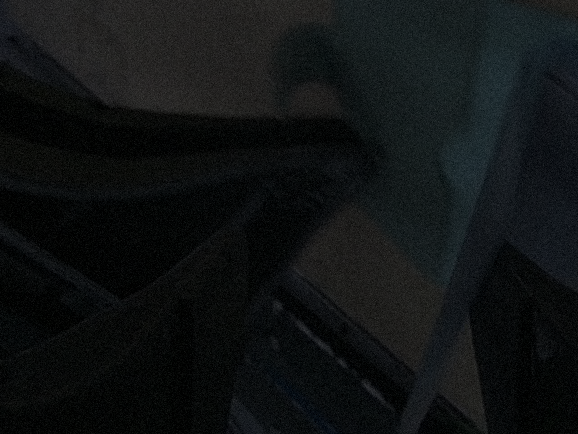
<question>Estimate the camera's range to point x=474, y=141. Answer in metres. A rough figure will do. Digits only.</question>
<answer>0.18</answer>
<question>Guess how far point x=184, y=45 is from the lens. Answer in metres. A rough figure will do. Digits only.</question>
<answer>0.34</answer>
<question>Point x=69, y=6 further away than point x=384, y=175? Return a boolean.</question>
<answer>true</answer>
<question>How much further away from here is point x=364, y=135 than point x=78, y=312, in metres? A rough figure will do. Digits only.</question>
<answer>0.03</answer>
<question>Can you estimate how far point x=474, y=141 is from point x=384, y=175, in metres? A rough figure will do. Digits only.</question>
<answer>0.05</answer>
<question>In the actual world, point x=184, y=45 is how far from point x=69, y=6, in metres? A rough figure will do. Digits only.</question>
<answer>0.17</answer>
